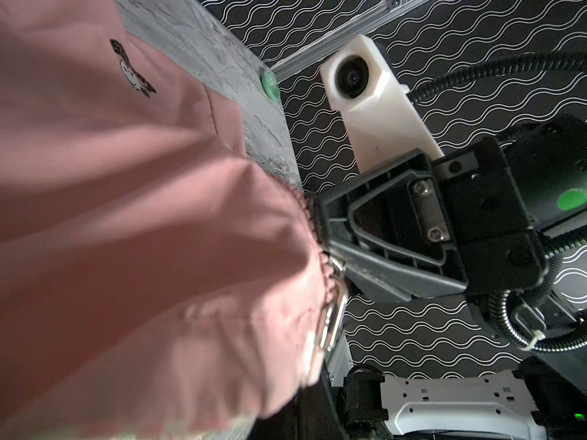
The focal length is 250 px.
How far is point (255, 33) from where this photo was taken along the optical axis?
0.601 meters

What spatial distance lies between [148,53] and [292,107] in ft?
1.815

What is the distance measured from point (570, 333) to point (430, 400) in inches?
8.55

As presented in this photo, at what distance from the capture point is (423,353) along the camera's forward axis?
0.643m

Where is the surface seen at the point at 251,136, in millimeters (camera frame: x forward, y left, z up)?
(522, 89, 167)

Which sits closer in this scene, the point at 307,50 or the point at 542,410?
the point at 542,410

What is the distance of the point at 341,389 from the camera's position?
17.71 inches

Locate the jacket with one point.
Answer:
(123, 228)

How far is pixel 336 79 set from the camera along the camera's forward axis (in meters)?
0.146

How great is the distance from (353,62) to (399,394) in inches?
17.12

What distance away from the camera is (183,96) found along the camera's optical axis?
29.5cm

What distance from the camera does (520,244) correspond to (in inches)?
4.07

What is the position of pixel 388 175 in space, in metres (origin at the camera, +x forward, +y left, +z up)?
(0.111, -0.044, 0.019)

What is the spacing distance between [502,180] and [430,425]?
38.2cm

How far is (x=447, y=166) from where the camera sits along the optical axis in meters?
0.125

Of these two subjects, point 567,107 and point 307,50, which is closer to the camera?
point 567,107

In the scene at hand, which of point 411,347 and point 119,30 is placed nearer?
point 119,30

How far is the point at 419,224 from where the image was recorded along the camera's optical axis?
4.58 inches
